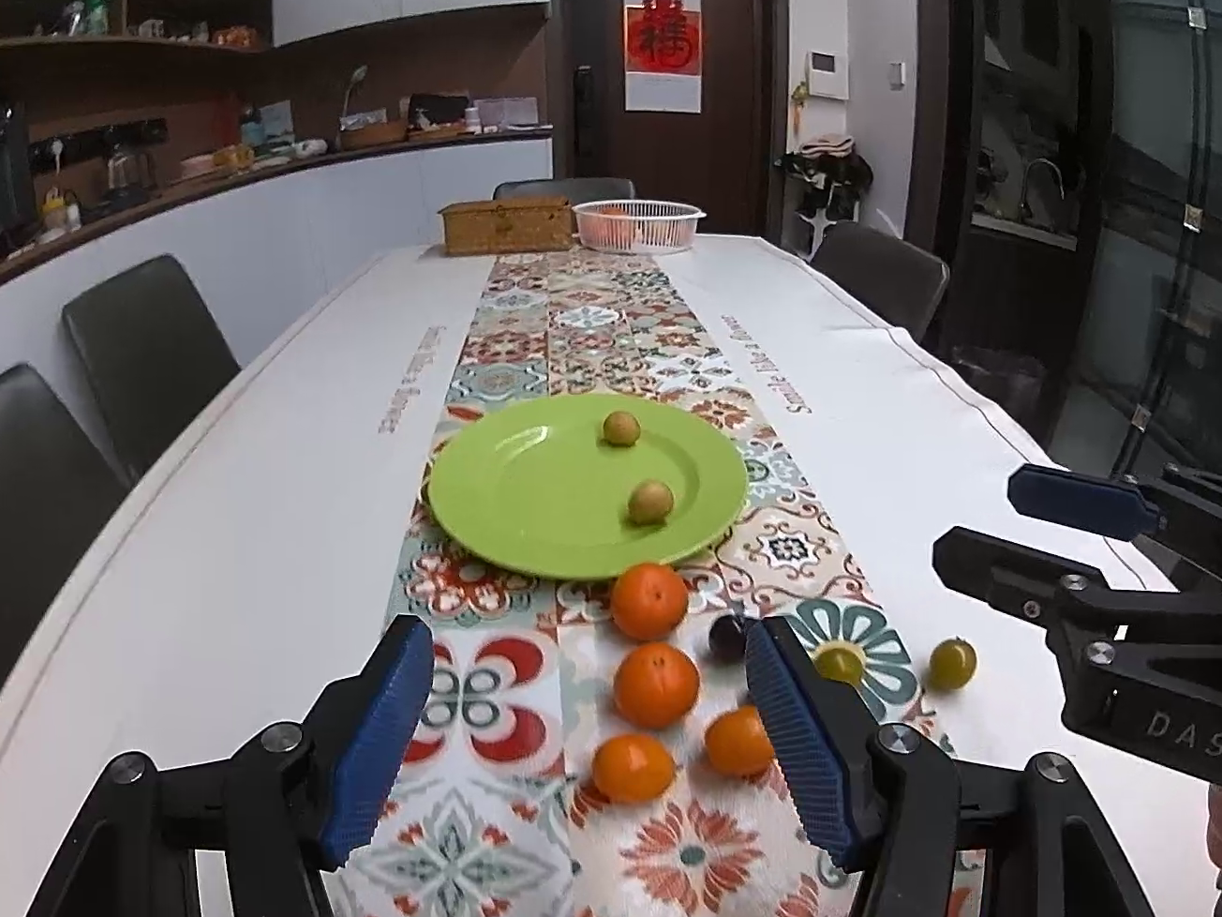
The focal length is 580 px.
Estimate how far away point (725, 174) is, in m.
2.240
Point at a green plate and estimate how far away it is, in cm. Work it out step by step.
Pixel: (530, 488)
Opposite edges: (428, 486), (746, 486)
Size in pixels = 746 - 428 = 318 px
Physical size ≈ 21.2 cm
Depth = focal length * physical size / size in pixels = 580 * 21.2 / 318 = 38.7 cm
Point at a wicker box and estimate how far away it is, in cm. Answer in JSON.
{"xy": [484, 227], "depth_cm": 103.0}
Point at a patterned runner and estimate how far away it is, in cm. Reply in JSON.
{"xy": [514, 912], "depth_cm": 17.6}
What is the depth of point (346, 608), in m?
0.313
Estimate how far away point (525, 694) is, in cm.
26.7
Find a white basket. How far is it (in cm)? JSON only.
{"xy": [614, 227], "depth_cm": 99.5}
